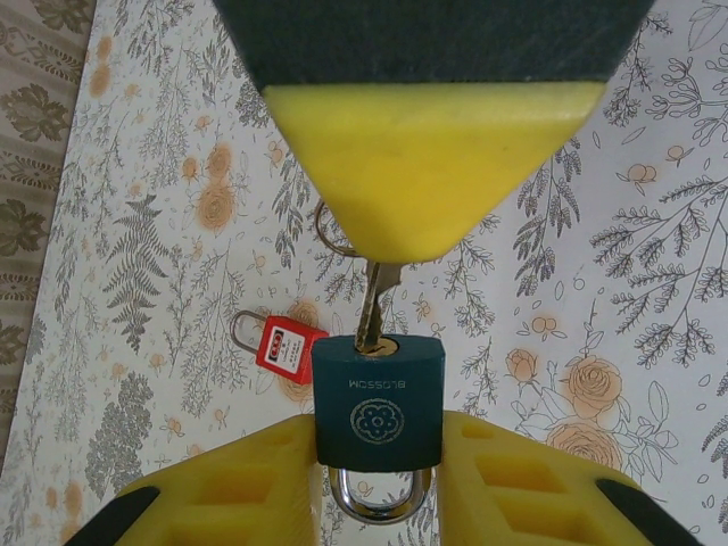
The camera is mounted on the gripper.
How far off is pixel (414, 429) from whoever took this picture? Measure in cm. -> 8.3 cm
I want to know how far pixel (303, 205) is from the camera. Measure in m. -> 0.351 m
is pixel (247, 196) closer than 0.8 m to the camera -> yes
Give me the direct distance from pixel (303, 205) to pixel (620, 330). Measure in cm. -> 23.5 cm
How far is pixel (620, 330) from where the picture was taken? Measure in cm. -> 24.0 cm
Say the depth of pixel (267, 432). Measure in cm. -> 8.2 cm
